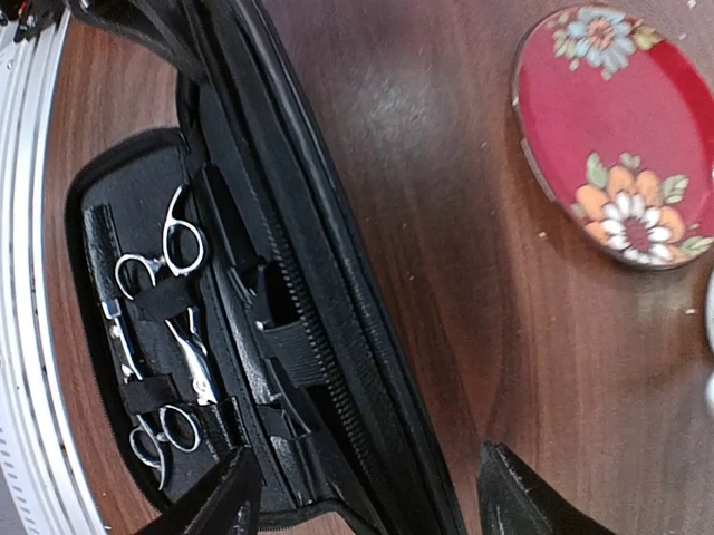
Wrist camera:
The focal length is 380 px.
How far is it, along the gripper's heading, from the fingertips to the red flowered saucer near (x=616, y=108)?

Roughly 12.8 centimetres ahead of the tips.

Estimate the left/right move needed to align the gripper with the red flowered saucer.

Close to 14.2 centimetres right.

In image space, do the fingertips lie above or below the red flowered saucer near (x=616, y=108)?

The fingertips appear below the red flowered saucer near (x=616, y=108) in the image.

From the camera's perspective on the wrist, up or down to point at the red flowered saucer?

Up from the camera's view.

